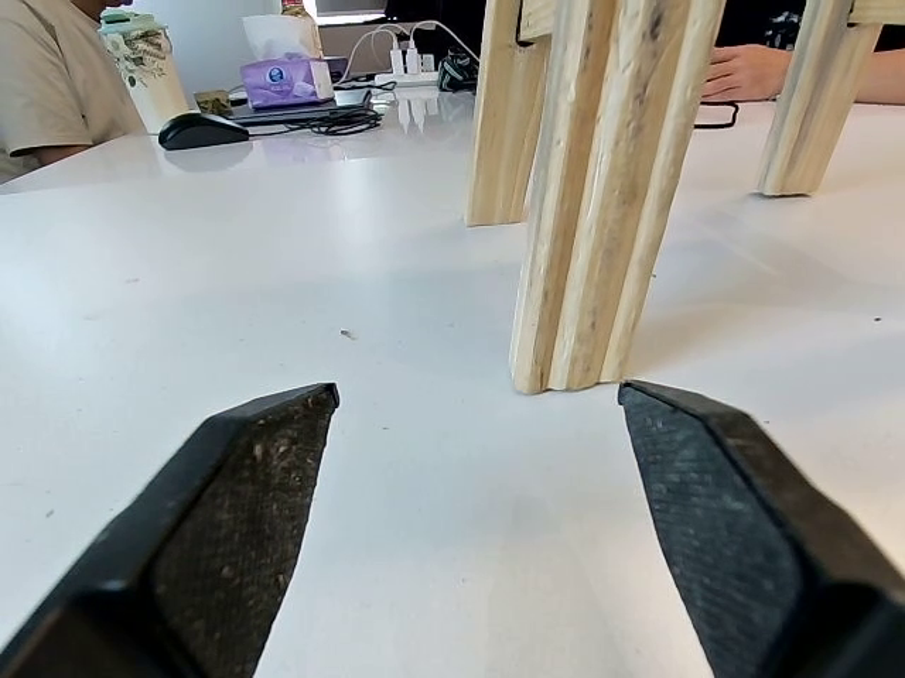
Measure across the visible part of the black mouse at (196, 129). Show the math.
Actual size ≈ 10.5 cm
Edge pixels: (159, 134), (237, 124)
Apparent size = √((237 - 159)² + (134 - 124)²) = 79 px
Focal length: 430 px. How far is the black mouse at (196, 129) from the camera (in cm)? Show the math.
Distance = focal length · actual size / apparent size = 430 · 10.5 / 79 = 57.2 cm
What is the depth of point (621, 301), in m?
0.137
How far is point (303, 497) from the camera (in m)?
0.083
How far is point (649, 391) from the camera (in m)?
0.085
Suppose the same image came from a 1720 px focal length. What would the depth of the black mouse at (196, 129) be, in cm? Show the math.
Distance = focal length · actual size / apparent size = 1720 · 10.5 / 79 = 228.6 cm
